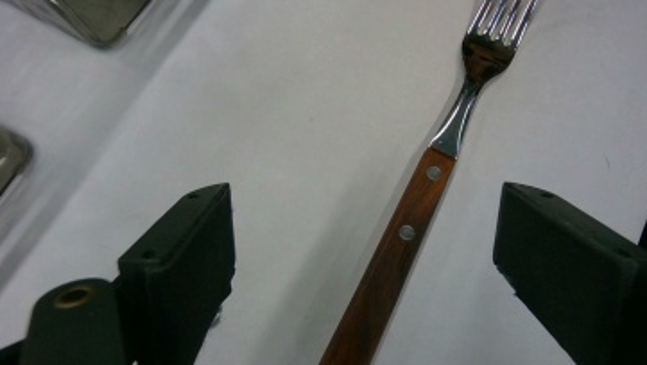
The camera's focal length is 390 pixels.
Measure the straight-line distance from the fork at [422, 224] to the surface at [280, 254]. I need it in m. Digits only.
0.058

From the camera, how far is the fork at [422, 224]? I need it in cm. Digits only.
15.1

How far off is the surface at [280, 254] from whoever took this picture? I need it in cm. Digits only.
15.8

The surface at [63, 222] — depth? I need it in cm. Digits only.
16.5

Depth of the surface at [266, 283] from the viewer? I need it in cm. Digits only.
15.6

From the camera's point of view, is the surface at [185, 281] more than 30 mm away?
Yes

